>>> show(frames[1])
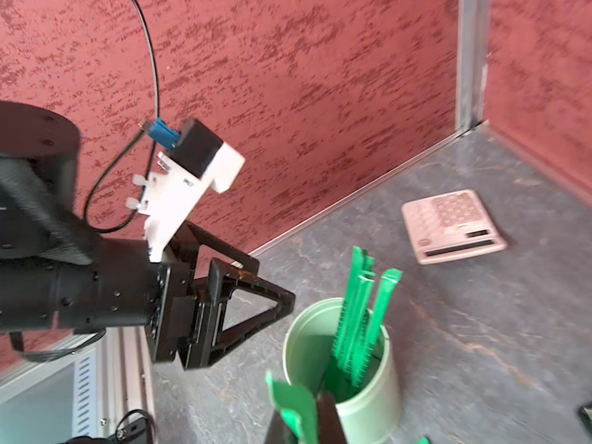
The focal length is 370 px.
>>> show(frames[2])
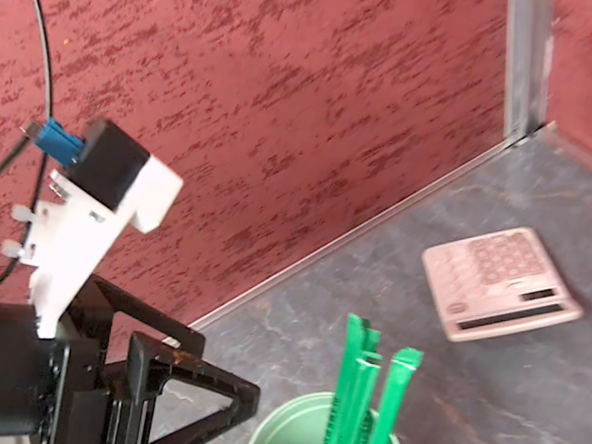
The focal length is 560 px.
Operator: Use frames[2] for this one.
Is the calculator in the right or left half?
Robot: Right.
